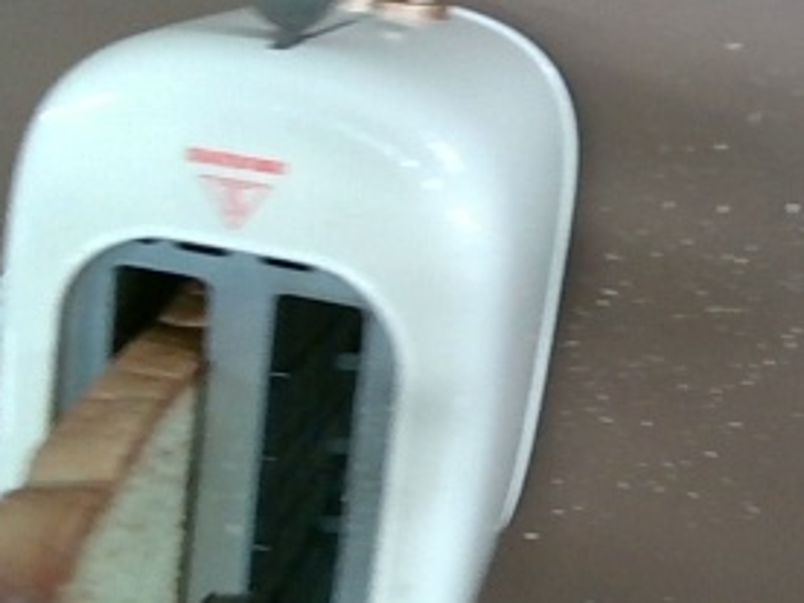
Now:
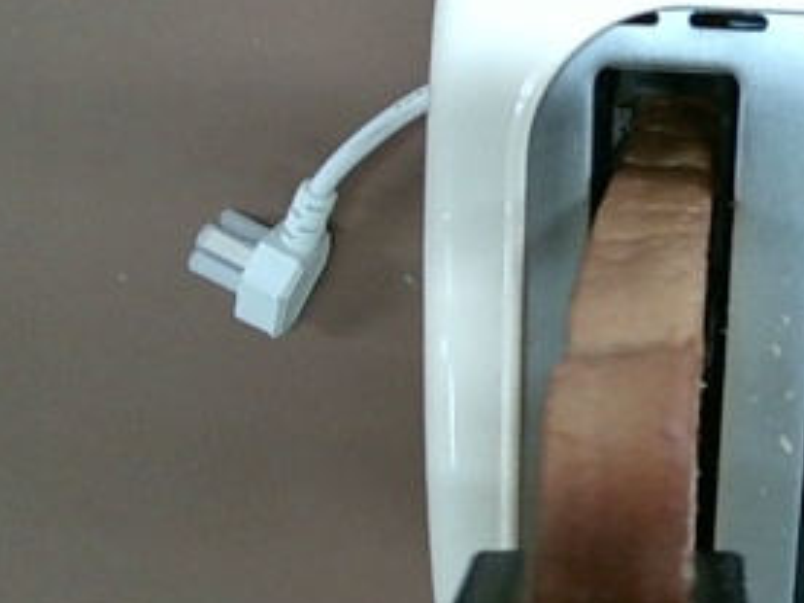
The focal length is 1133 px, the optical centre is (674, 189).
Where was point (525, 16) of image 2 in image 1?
[60, 231]
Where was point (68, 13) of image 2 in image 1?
out of view
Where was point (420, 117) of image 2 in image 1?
hidden
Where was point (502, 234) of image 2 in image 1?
[39, 370]
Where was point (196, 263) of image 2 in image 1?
out of view
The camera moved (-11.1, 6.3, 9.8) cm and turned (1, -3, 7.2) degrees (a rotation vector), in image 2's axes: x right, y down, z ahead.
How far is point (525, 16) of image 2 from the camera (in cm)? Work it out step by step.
Match in image 1: (60, 231)
Lens distortion: small
Without the rotation = (60, 231) rotated by (-1, 3, -7.2) degrees = (145, 321)
Parallax in x = 145 - 525 = -380 px
Pixels from centre = 145 - 674 = -529 px
Depth = (focal length * move right - pixels from centre * move ahead) / parallax = (1133 * (-11.1) - (-529) * 9.8) / (-380) = (-12576.3 - (-5184.2)) / (-380) = -7392.1 / (-380) = 19.5 cm
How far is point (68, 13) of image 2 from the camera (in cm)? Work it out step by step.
Match in image 1: out of view, so can't triangulate
Depth by eye: about 35.4 cm
